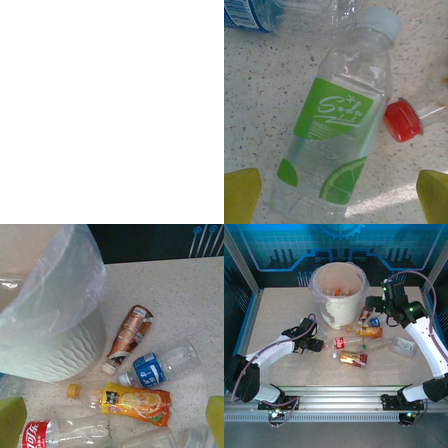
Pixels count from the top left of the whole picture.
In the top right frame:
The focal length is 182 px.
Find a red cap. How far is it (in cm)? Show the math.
Location: (401, 121)
Endpoints: (391, 104), (411, 137)
Size in pixels = √((411 - 391)² + (137 - 104)²) = 39 px
Real size ≈ 2.8 cm
Distance from the camera = focal length · real size / size in pixels = 182 · 2.8 / 39 = 13.1 cm
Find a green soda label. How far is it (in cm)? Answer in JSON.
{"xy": [336, 140], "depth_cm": 11.4}
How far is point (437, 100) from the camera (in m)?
0.168
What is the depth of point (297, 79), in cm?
17.4
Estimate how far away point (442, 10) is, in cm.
16.8
